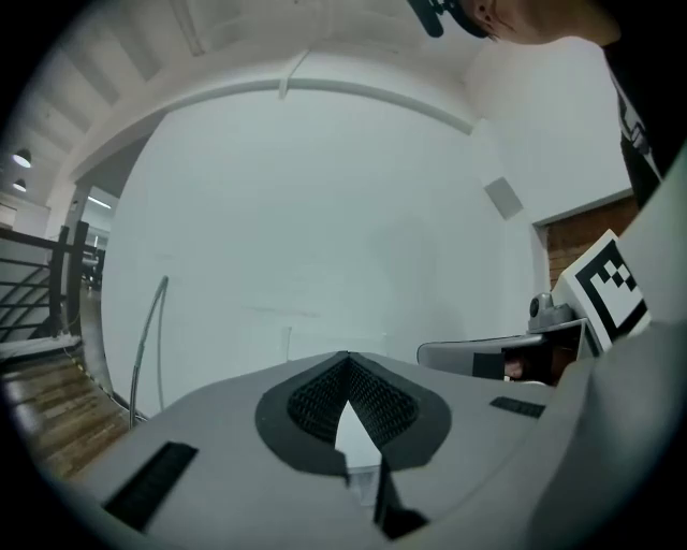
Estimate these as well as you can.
point (474, 226) depth from viewpoint: 64.9 centimetres
point (448, 303) distance from lens: 59.3 centimetres
point (386, 244) distance from lens: 58.3 centimetres
range point (386, 244) to point (234, 227): 57.5 centimetres
point (234, 227) observed depth: 52.6 centimetres
depth reading for point (207, 216): 51.5 centimetres
estimated 3D distance, point (301, 247) to point (207, 216): 42.3 centimetres
